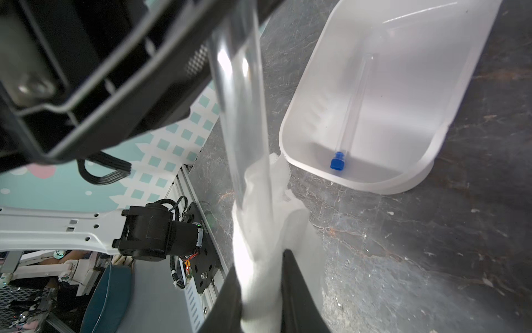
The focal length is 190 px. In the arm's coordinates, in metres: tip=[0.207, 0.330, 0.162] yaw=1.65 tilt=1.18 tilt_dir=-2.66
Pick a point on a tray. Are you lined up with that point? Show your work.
Tray: pixel (432, 149)
Going straight down, the gripper lands at: (366, 276)
Offset right in the picture ~ 0.087 m
Offset up in the picture ~ 0.070 m
Picture right, in the arm's axes = (cos(yaw), sin(yaw)) = (cos(1.65), sin(1.65)) = (-0.079, 0.997)
Picture up, in the arm's axes = (-sin(yaw), cos(yaw)) = (-0.997, -0.079)
Move = offset right * picture right + offset up * picture up = 0.087 * (-0.079, 0.997) + 0.070 * (-0.997, -0.079) = (-0.077, 0.081) m
Goal = tip + move = (0.207, 0.330) + (-0.077, 0.081) = (0.130, 0.411) m
Length of the move = sqrt((-0.077)**2 + 0.081**2) = 0.112 m
Lined up (within 0.02 m)? 0.112 >= 0.02, so no
